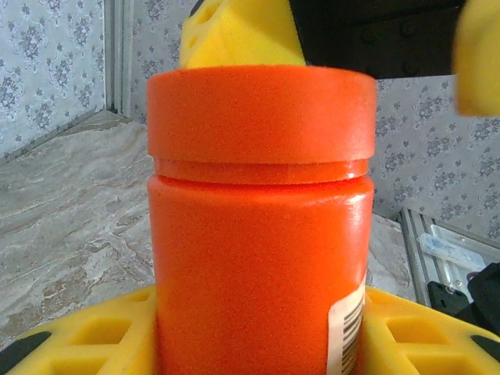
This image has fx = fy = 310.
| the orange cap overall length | 4.4 centimeters |
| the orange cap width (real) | 1.8 centimeters |
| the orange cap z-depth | 4.9 centimeters |
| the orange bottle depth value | 5.1 centimeters |
